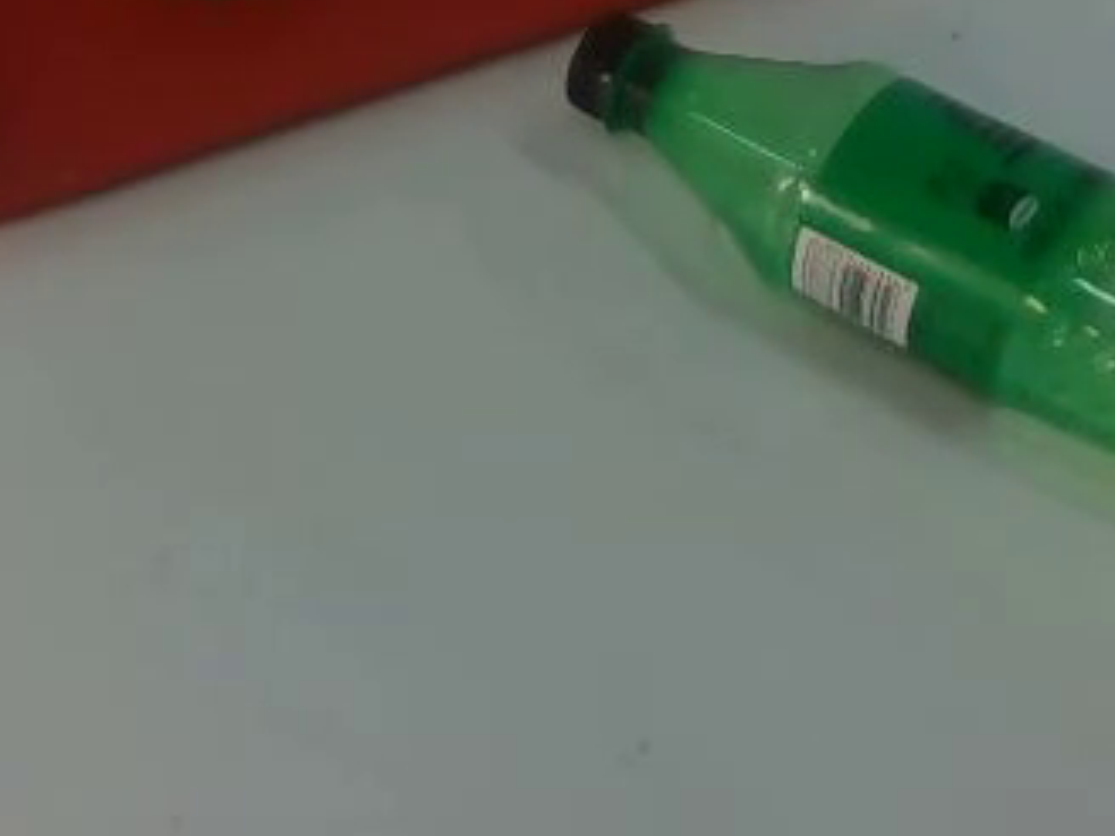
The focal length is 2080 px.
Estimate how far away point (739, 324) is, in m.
0.548
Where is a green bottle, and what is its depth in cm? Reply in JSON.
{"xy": [994, 256], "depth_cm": 49.8}
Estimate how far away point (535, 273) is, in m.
0.561
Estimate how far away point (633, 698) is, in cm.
47.3
